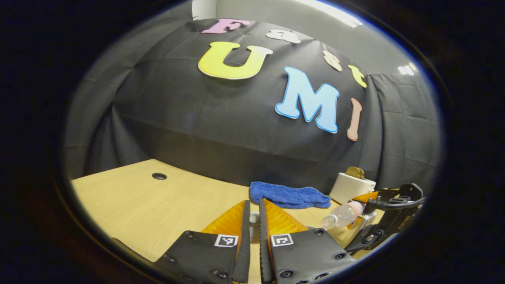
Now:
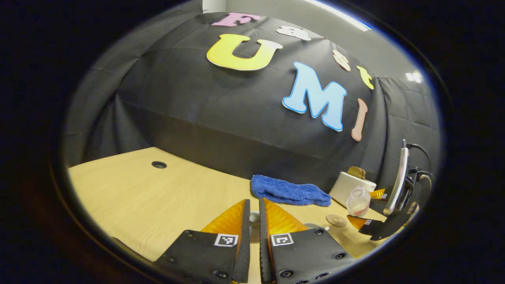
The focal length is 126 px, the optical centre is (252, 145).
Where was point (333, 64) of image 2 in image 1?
[324, 66]
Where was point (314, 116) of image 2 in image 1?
[307, 120]
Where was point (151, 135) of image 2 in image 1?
[150, 147]
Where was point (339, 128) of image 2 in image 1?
[334, 130]
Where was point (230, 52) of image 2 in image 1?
[221, 61]
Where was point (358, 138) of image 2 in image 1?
[354, 137]
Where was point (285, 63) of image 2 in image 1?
[276, 68]
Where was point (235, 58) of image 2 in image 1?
[226, 66]
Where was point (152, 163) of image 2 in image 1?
[152, 175]
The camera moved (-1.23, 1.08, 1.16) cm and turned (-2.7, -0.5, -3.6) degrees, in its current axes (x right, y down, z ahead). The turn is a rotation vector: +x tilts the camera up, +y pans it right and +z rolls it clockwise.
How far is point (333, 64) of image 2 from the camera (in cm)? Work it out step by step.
Match in image 1: (324, 66)
Lens distortion: too large to triangulate
Estimated depth ≈ 52.2 cm
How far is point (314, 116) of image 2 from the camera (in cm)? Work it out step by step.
Match in image 1: (307, 120)
Lens distortion: too large to triangulate
Estimated depth ≈ 52.7 cm
